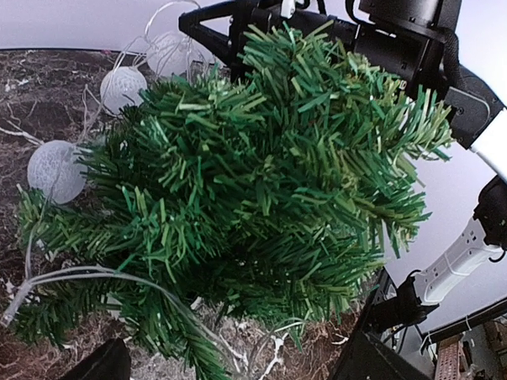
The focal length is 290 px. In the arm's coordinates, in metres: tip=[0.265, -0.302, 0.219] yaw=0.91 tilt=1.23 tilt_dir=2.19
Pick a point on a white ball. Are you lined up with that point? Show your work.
White ball: pixel (122, 84)
Spot straight below the gripper: (102, 375)
Offset right in the picture ≈ -0.082 m, after correcting for the viewing angle (in raw pixels, the point is right of the landing spot)
Offset up in the picture ≈ 0.233 m
Picture right, in the arm's axes = (cos(yaw), sin(yaw)) = (cos(0.91), sin(0.91)) = (0.614, 0.790)
Picture up, in the arm's axes = (-sin(yaw), cos(yaw)) = (-0.790, 0.614)
Move = offset right × picture right + offset up × picture up = -0.082 × (0.614, 0.790) + 0.233 × (-0.790, 0.614) = (-0.234, 0.078) m
Target = tip + move = (0.265, -0.302) + (-0.234, 0.078) = (0.031, -0.224) m
Distance to move = √((-0.234)² + 0.078²) = 0.247 m
Lined up (within 0.02 m)? 0.247 ≥ 0.02, so no
